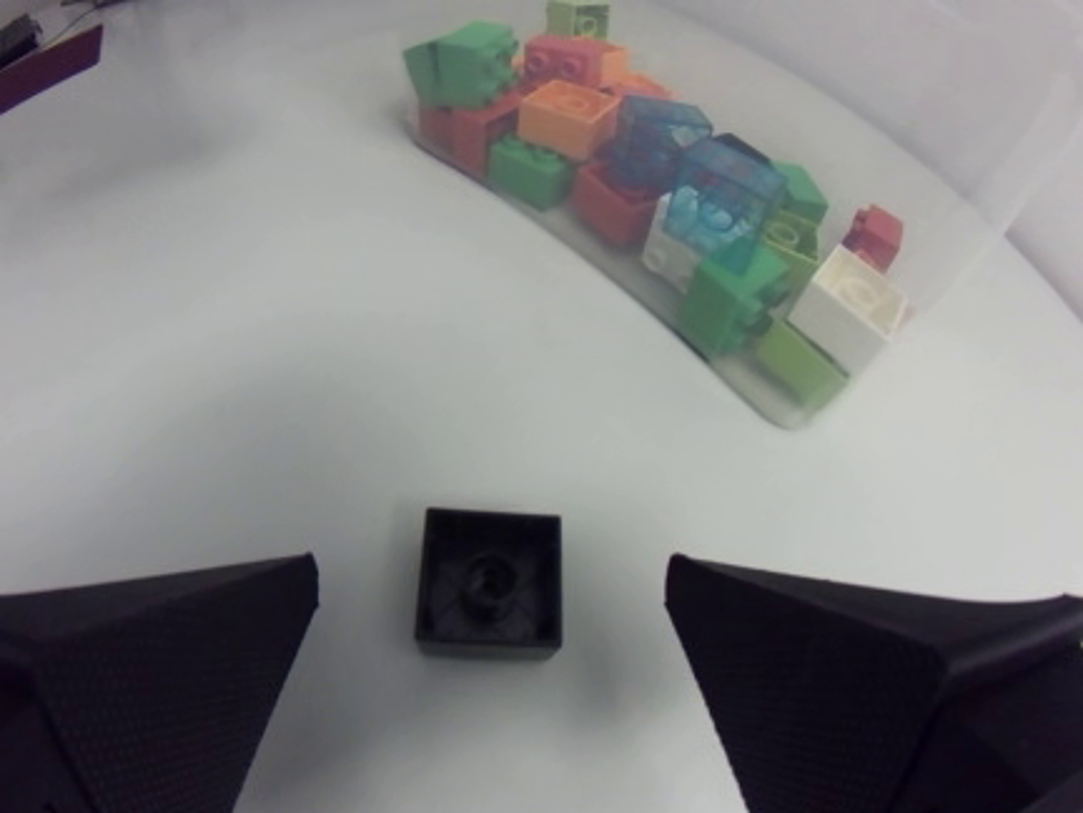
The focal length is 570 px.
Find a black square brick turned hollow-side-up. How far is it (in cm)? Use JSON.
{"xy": [490, 553], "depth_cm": 12.6}
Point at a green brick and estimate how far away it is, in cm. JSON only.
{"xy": [530, 171], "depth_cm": 20.7}
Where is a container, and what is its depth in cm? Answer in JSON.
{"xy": [785, 151], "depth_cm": 11.6}
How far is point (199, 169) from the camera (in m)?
0.247
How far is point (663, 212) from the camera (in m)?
0.166
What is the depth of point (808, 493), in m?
0.165
